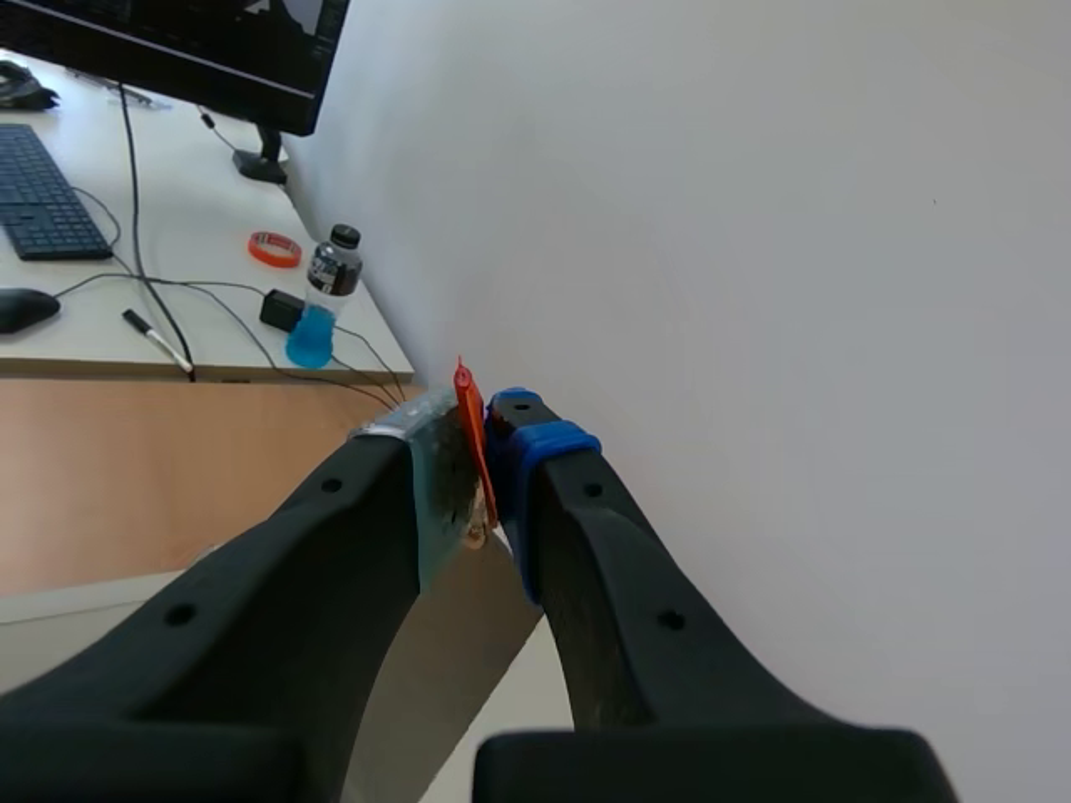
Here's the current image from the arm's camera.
The physical width of the blue liquid comes out to sixty-two millimetres.
The distance between the lens and the small blue bottle is nine hundred three millimetres.
The mouse near column 24, row 308 and the small blue bottle near column 337, row 266 sit about three hundred eighty-three millimetres from each other.
From where the picture was taken, the blue liquid is about nine hundred eighty-seven millimetres away.
Measured from the camera, the mouse is eight hundred eight millimetres away.
